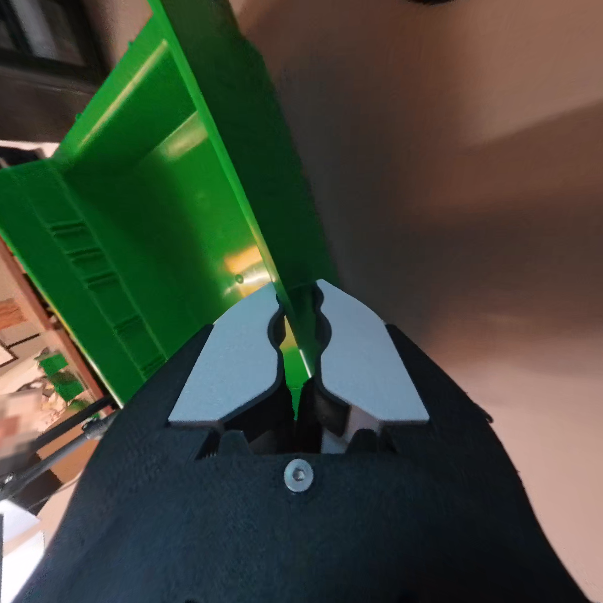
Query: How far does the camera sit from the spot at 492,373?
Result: 16.5 cm.
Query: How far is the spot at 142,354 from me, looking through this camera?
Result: 23.8 cm.
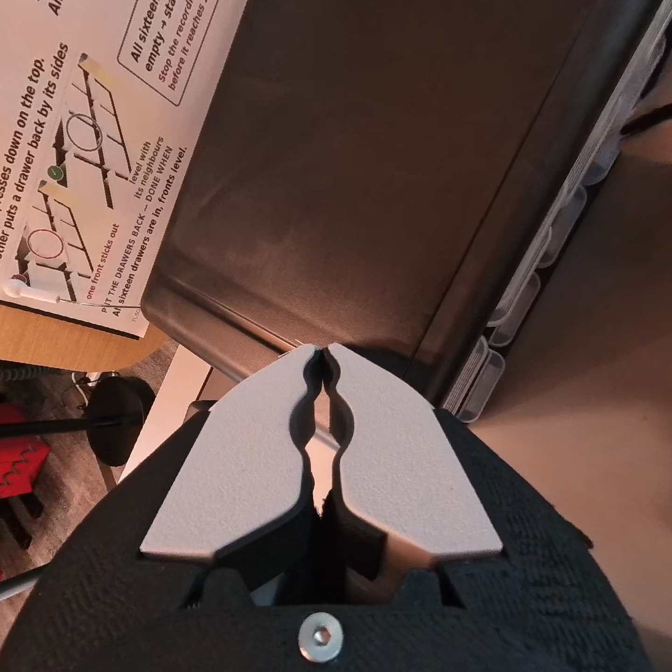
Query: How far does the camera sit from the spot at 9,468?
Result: 165.5 cm.
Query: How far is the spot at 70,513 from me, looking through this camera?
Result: 167.1 cm.
